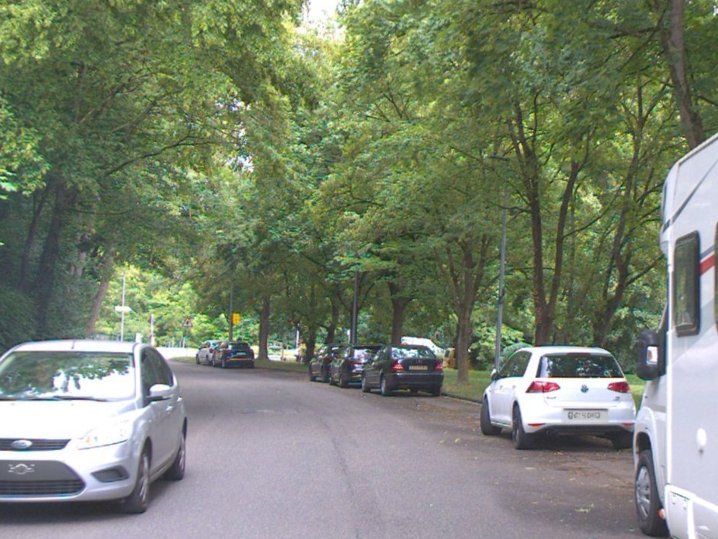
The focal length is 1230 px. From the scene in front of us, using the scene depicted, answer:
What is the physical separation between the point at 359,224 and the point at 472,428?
18671 mm

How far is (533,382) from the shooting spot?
17632 millimetres

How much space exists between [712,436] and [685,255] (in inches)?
49.2

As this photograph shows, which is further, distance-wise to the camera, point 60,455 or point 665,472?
point 60,455

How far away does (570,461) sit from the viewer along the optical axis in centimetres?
1583

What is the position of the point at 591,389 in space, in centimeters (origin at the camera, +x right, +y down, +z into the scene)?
(332, 164, 1732)

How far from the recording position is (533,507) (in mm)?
11356

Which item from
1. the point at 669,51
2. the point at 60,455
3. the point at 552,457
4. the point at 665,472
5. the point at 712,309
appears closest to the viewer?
the point at 712,309

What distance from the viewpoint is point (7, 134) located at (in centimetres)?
1847

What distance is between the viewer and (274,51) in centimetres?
2139

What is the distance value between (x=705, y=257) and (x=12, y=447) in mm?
6233

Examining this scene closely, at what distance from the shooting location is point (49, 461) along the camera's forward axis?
10711mm

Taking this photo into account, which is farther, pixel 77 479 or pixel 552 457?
pixel 552 457

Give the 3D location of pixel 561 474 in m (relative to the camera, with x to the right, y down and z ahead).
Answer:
(2.38, 2.29, 14.25)

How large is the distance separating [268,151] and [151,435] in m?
18.5

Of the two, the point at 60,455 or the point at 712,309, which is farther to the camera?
the point at 60,455

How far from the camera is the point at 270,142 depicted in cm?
3067

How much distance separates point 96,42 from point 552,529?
39.9 ft

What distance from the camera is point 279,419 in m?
24.6

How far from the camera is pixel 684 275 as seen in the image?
8.28 metres

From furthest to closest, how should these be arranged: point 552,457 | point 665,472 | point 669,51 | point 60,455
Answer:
point 669,51 > point 552,457 > point 60,455 > point 665,472

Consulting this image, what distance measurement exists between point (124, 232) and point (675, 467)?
31.0 m

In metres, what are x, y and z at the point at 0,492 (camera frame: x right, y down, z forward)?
(-3.08, 1.84, 10.79)
